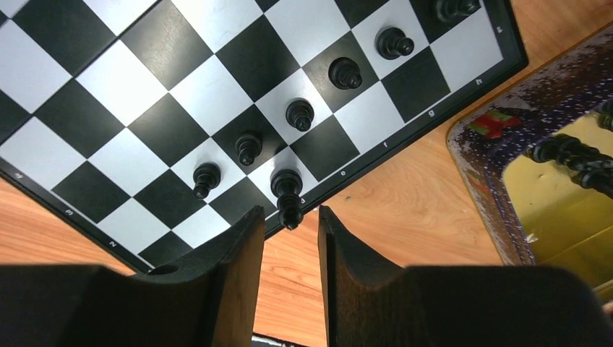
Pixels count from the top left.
How far away along the pointing direction is the tray at (556, 202) from the gripper fingertips? In centimetres, please.
Answer: 5.9
Say whether the tray at (556, 202) is left of the gripper.
Answer: No
